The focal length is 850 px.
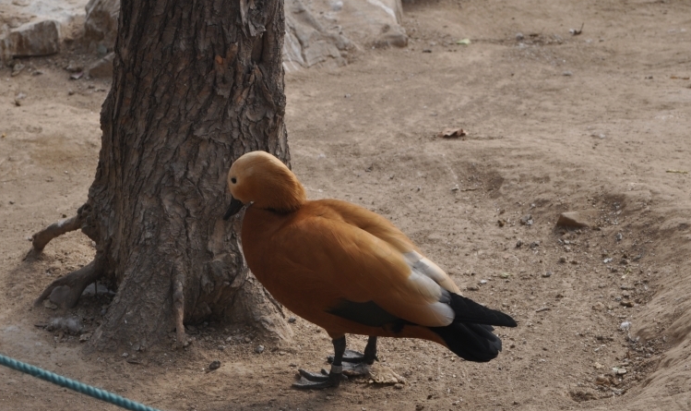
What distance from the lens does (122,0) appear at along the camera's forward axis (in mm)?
3820

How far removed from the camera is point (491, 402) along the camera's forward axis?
343 centimetres

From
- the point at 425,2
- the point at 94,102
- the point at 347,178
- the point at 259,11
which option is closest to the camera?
the point at 259,11

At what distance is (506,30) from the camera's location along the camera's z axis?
28.1 ft

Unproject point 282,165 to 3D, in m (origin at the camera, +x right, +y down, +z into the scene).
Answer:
(-0.25, -0.16, 3.41)

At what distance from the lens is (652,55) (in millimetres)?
7483

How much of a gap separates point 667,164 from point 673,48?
2.84 meters

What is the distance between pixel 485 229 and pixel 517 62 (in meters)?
3.07

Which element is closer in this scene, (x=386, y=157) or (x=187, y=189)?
(x=187, y=189)

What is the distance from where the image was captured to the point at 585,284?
432 cm

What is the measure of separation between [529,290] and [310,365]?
1.22m

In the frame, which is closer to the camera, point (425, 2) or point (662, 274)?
point (662, 274)

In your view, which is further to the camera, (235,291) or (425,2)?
(425,2)

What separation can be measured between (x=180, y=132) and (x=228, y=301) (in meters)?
0.85

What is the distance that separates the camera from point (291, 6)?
7803mm

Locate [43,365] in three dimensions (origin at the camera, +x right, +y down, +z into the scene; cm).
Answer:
(-133, 70, 372)

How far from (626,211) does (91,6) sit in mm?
5004

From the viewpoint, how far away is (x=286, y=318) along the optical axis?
4284mm

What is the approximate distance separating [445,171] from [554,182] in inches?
29.9

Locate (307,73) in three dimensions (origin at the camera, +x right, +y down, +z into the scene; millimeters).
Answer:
(-327, -1137, 7349)

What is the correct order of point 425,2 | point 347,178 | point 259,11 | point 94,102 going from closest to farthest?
point 259,11, point 347,178, point 94,102, point 425,2

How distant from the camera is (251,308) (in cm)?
409

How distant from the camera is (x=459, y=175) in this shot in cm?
555
